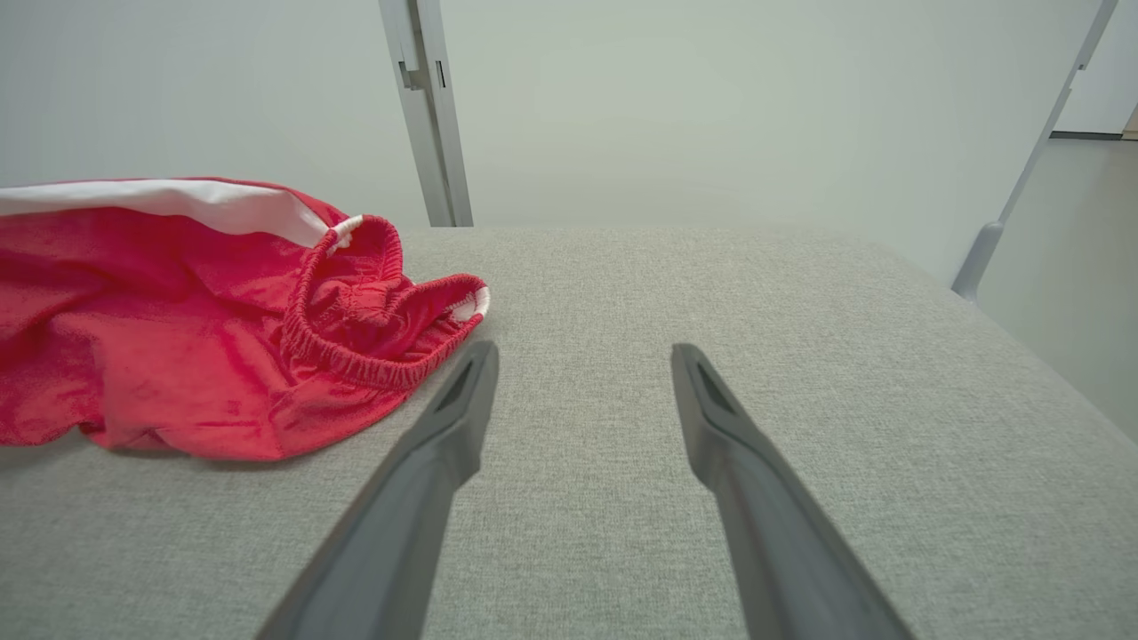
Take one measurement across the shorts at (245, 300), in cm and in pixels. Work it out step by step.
Physical span ≈ 13.9 cm
Edges: (245, 181), (245, 460)
Span in pixels = 460 − 181 = 279 px
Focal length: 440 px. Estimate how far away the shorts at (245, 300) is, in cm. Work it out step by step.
Distance from the camera = focal length × physical span / span in pixels = 440 × 13.9 / 279 = 21.9 cm
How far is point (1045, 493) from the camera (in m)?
0.194
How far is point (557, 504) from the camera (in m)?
0.195
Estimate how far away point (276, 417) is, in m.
0.207
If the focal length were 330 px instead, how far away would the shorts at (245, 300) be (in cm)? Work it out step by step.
Distance from the camera = focal length × physical span / span in pixels = 330 × 13.9 / 279 = 16.4 cm
